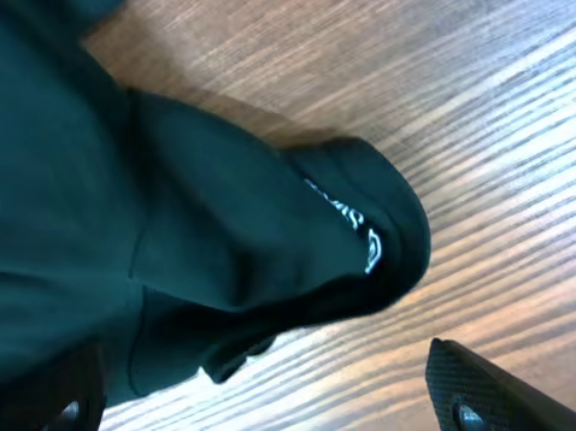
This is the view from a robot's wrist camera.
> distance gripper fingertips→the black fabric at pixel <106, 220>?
Approx. 0.099 metres
